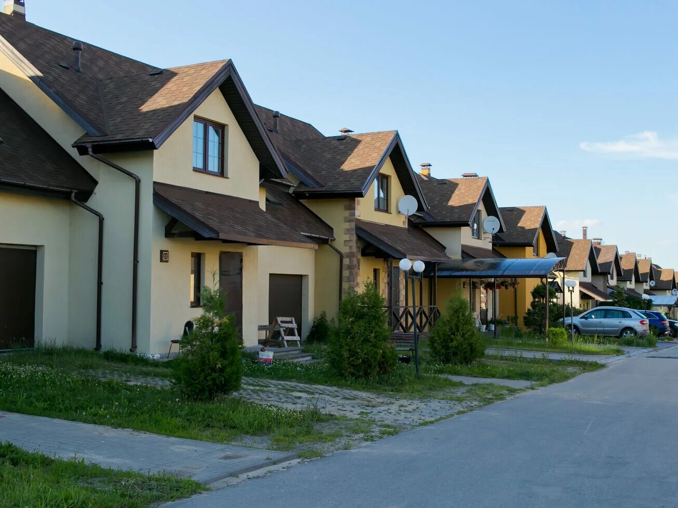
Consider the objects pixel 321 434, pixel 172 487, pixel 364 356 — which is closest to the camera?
pixel 172 487

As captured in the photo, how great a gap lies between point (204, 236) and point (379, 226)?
1083 centimetres

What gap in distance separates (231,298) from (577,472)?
1171 cm

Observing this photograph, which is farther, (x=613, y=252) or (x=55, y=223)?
(x=613, y=252)

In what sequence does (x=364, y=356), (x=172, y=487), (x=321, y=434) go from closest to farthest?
(x=172, y=487) < (x=321, y=434) < (x=364, y=356)

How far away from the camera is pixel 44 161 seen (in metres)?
16.2

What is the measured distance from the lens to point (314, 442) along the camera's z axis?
9131 millimetres

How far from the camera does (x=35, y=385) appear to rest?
37.6 feet

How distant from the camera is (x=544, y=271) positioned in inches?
1035

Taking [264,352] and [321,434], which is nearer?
[321,434]

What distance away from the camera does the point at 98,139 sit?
16066 mm

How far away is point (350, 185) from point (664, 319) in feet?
73.9

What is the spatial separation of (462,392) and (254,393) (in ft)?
13.3

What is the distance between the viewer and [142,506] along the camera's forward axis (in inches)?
246

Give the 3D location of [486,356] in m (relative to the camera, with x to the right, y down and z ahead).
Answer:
(4.27, 2.96, 21.04)

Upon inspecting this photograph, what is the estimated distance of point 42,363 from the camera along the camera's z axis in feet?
45.9

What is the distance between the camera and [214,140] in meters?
18.3

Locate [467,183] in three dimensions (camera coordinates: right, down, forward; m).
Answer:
(5.77, -3.17, 32.85)

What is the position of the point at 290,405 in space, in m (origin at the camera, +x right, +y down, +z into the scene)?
(-0.75, 2.37, 11.50)

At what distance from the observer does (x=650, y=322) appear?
121 ft

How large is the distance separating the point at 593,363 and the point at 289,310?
29.7ft

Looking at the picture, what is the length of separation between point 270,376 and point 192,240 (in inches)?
158

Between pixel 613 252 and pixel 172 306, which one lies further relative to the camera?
pixel 613 252
